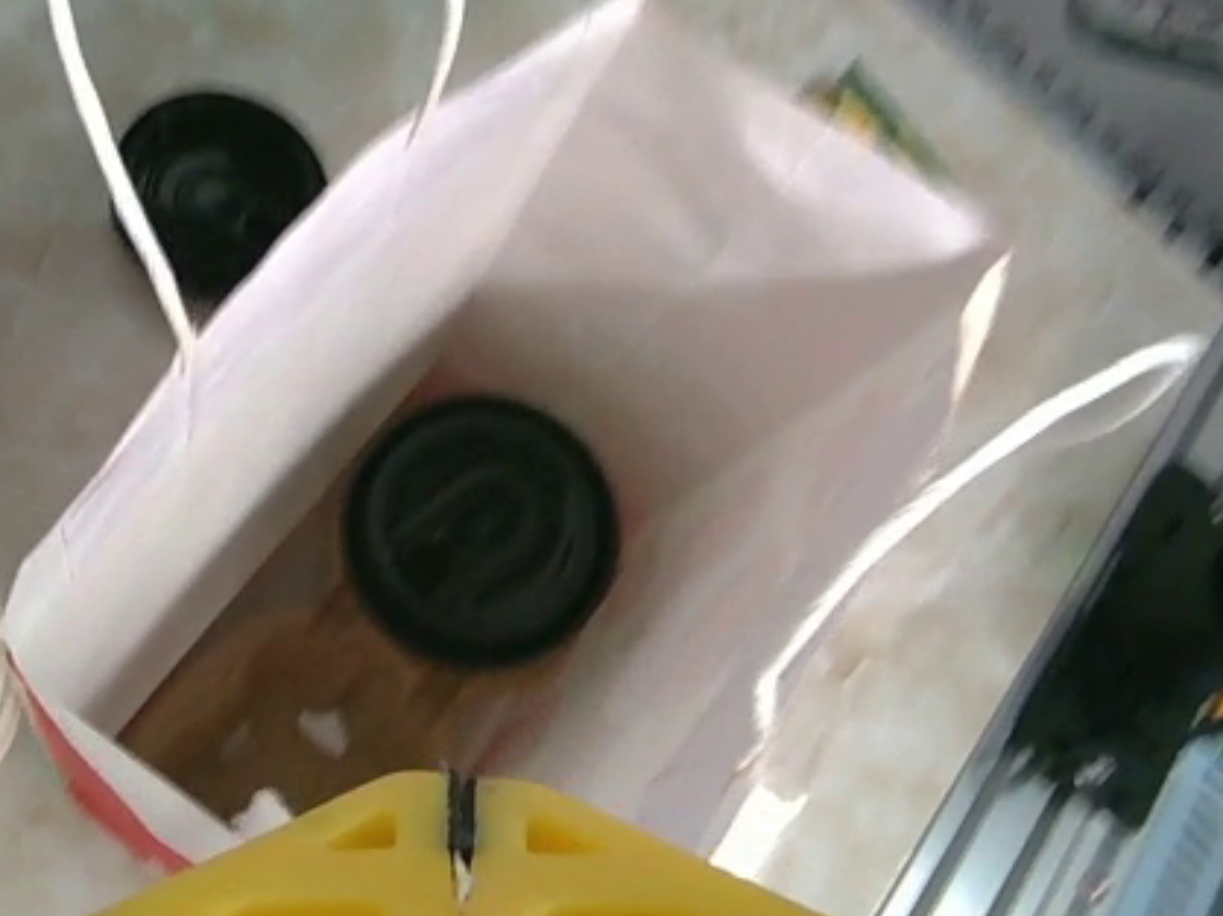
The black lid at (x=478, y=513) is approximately 86 millimetres in width.
